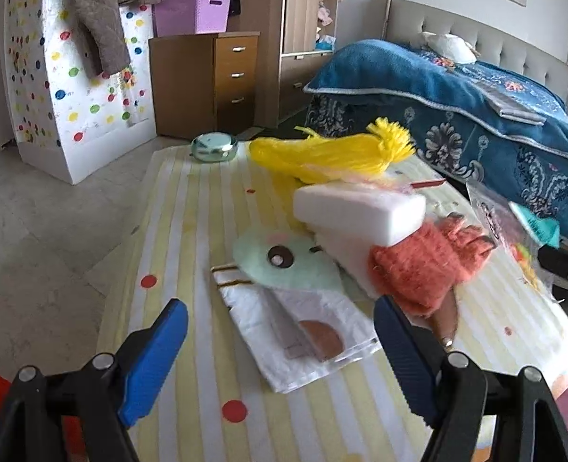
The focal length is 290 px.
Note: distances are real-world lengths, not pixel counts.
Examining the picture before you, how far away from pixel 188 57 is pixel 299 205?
1224mm

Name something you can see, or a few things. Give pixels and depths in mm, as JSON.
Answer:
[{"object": "striped table", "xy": [196, 213], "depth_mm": 276}, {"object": "white foam block", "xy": [357, 213], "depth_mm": 194}, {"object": "wooden drawer cabinet", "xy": [206, 85], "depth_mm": 1151}, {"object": "flat white plastic bag", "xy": [300, 338], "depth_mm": 169}, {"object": "pale green plush", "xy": [281, 264], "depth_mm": 212}, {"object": "blue quilt", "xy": [493, 113], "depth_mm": 424}]

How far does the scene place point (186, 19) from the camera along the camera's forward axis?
3.251ft

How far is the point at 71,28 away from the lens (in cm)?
68.6

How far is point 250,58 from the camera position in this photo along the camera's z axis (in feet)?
4.12

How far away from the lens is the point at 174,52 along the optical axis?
43.06 inches

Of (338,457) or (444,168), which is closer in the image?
(338,457)

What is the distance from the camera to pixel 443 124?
1.642ft

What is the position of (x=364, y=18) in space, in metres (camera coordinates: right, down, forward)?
(0.656, -1.705, 1.817)

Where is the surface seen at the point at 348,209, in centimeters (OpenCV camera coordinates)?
(4.5, -1.5, 19.9)

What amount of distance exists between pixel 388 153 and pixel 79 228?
99.9cm

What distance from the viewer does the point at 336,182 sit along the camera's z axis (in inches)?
9.18

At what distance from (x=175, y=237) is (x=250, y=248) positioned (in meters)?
0.07

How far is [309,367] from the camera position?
15.5 cm

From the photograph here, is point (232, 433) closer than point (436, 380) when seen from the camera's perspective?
No

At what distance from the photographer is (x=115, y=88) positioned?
3.407 feet

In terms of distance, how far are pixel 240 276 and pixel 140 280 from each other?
8.1cm

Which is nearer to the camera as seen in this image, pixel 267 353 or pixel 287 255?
pixel 267 353
